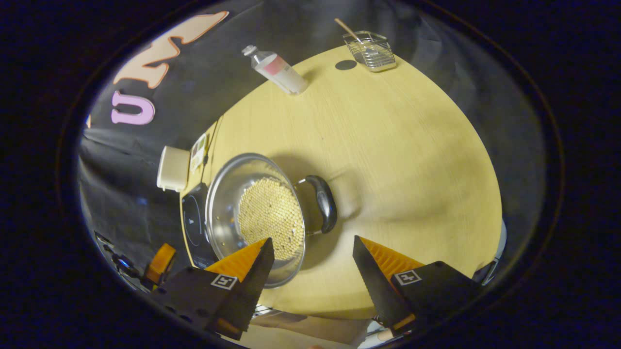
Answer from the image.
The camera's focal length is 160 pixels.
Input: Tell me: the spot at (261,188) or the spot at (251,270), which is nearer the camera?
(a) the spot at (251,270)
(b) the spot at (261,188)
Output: a
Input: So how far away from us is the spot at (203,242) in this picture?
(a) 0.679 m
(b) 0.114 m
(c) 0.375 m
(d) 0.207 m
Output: c
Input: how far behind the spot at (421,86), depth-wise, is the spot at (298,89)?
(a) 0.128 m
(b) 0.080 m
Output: a
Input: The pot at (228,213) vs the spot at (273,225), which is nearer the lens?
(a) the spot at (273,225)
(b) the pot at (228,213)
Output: a
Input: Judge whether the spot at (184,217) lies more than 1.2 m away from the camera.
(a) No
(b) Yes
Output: a
